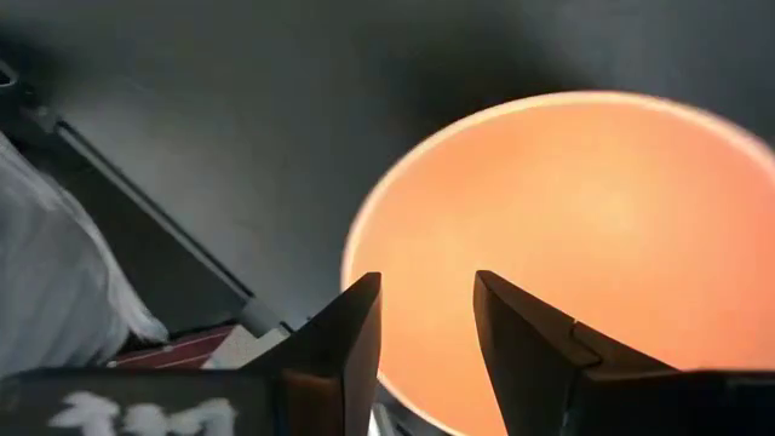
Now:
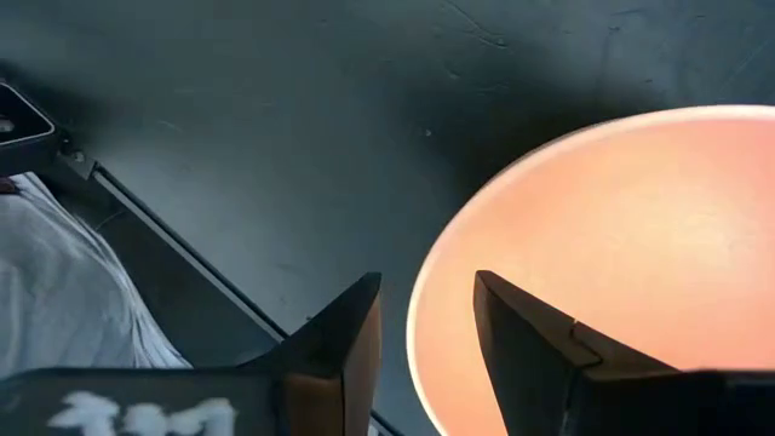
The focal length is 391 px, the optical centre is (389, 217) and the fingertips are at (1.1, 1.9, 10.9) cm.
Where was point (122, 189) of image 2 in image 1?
[89, 146]
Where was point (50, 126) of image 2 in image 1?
[9, 78]
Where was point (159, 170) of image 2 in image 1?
[124, 128]
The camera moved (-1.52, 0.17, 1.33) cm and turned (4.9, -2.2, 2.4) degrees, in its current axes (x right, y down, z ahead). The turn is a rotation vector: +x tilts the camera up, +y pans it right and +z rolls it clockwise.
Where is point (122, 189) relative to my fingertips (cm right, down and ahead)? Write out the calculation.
Same point in image 1: (89, 146)
Lens distortion: small
Without the rotation = (89, 146) rotated by (-4.9, 2.2, -2.4) degrees = (113, 193)
Disparity in x = 113 - 122 = -9 px, too small to triangulate
Estimated depth: about 24.4 cm
Right of the camera = (x - centre x) * depth / focal length = (122 - 389) * 24.4 / 391 = -16.7 cm
Down from the camera = (y - centre y) * depth / focal length = (189 - 217) * 24.4 / 391 = -1.7 cm
Offset = (right, down, depth) - fingertips = (-16.7, -1.7, 24.4) - (1.1, 1.9, 10.9) = (-17.8, -3.6, 13.5) cm
Would closing now pinch that exact spot? no
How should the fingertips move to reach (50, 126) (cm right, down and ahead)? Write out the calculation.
Same point in image 1: (9, 78)
Lens distortion: small
Without the rotation = (9, 78) rotated by (-4.9, 2.2, -2.4) degrees = (41, 133)
Disparity in x = 41 - 50 = -9 px, too small to triangulate
Estimated depth: about 22.5 cm
Right of the camera: about -19.8 cm
Down from the camera: about -5.3 cm
Offset = (right, down, depth) - fingertips = (-19.8, -5.3, 22.5) - (1.1, 1.9, 10.9) = (-20.9, -7.2, 11.6) cm
Would closing now pinch that exact spot? no
